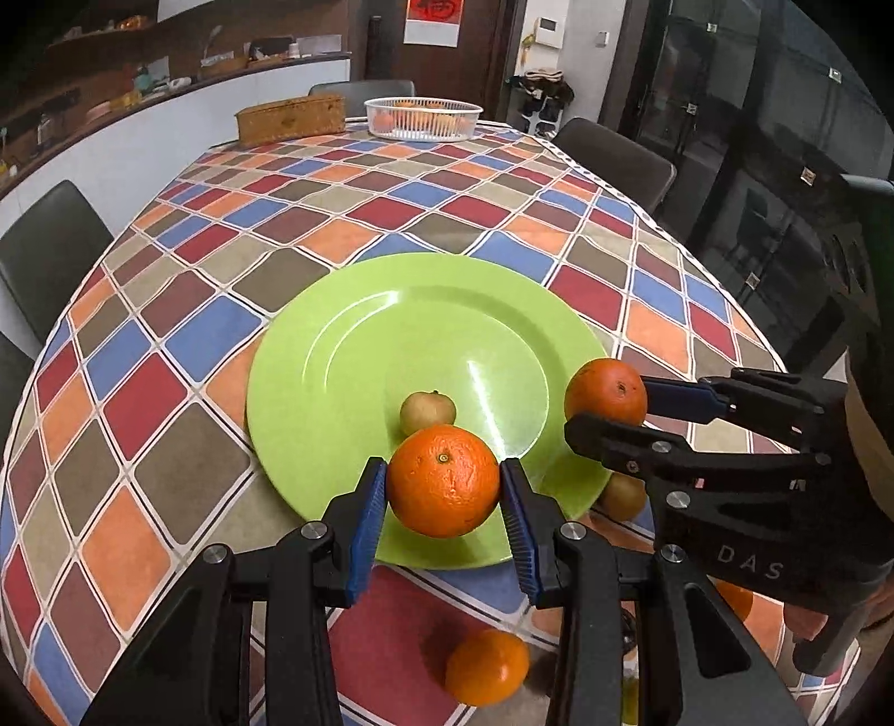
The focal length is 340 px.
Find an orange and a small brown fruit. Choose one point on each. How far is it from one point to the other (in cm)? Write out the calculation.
Orange: pixel (442, 485), depth ≈ 9.5 cm
Small brown fruit: pixel (423, 409), depth ≈ 15.8 cm
Gap in the image plane ≈ 1.9 cm
Depth gap = 15.8 - 9.5 = 6.3 cm
Total distance = √(gap in the image plane² + depth gap²) = √(1.9² + 6.3²) = 6.6 cm
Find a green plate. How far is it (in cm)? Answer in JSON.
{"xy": [386, 329], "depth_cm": 21.6}
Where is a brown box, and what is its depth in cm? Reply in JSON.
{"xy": [312, 114], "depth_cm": 53.5}
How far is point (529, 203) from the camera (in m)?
0.39
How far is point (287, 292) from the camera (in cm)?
23.9
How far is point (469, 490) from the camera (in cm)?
9.7
